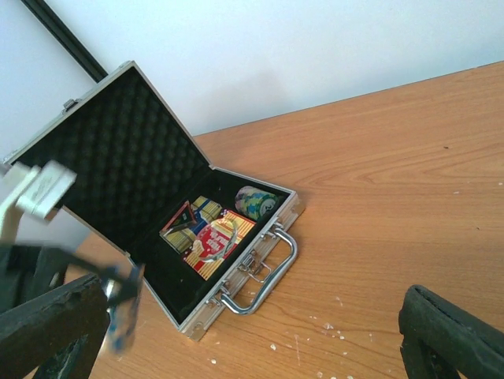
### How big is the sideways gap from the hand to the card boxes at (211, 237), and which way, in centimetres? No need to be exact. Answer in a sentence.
With respect to the gripper tips, the lateral displacement of the card boxes at (211, 237) is 6 centimetres to the left.

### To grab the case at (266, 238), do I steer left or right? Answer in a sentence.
From the hand's current position, the case at (266, 238) is to the right.

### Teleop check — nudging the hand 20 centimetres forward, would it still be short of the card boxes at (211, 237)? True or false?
True.

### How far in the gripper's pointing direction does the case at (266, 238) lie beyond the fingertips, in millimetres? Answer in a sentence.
Projected onto the approach axis, the distance from the fingertips to the case at (266, 238) comes to 224 millimetres.

